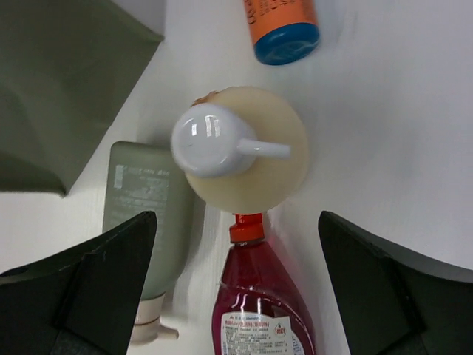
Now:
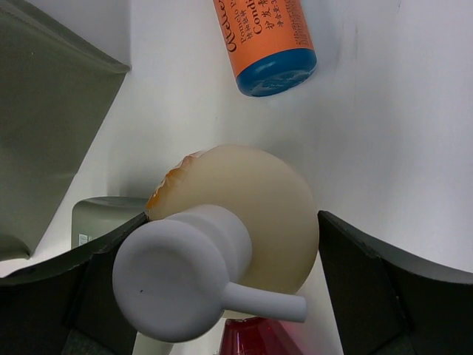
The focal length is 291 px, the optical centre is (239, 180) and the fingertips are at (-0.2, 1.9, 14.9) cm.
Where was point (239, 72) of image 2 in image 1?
[257, 40]
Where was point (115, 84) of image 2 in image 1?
[150, 51]
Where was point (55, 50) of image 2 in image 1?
[111, 14]
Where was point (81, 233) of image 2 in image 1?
[118, 164]
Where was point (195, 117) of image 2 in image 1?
[215, 81]
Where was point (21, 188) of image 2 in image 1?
[68, 130]
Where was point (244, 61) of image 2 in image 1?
[262, 31]
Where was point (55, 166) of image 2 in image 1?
[96, 114]
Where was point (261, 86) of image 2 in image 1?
[274, 54]
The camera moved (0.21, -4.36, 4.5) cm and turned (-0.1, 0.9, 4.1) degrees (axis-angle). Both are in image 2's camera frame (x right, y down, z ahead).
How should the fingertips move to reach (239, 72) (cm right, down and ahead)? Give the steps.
In image 1: (257, 40)
Lens distortion: small
Corrected for the turn = (257, 40) rotated by (0.1, -0.9, -4.1) degrees = (242, 39)
Parallax in y = 39 − 72 = -33 px
Pixels from centre = 39 − 180 = -141 px
Depth = (focal length × move down − pixels from centre × move ahead) / parallax = (291 × (-4.36) − (-141) × 4.5) / (-33) = (-1268.76 − (-634.5)) / (-33) = -634.26 / (-33) = 19.2 cm
Right of the camera = (x − centre x) × depth / focal length = (239 − 239) × 19.2 / 291 = 0.0 cm
Down from the camera = (y − centre y) × depth / focal length = (72 − 180) × 19.2 / 291 = -7.1 cm
From the fingertips = (right, down, depth) − fingertips = (0.0, -7.1, 19.2) − (-0.2, 1.9, 14.9) = (0.2, -9.0, 4.3) cm
Between the fingers? no
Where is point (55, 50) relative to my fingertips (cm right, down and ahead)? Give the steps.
In image 1: (111, 14)
Lens distortion: small
Corrected for the turn = (111, 14) rotated by (0.1, -0.9, -4.1) degrees = (94, 22)
Parallax in x = 94 − 55 = 39 px
Pixels from centre = 94 − 239 = -145 px
Depth = (focal length × move right − pixels from centre × move ahead) / parallax = (291 × 0.21 − (-145) × 4.5) / 39 = (61.11 − (-652.5)) / 39 = 713.61 / 39 = 18.3 cm
Right of the camera ≈ -11.8 cm
Down from the camera ≈ -8.3 cm
From the fingertips = (right, down, depth) − fingertips = (-11.8, -8.3, 18.3) − (-0.2, 1.9, 14.9) = (-11.6, -10.2, 3.4) cm
Between the fingers? no
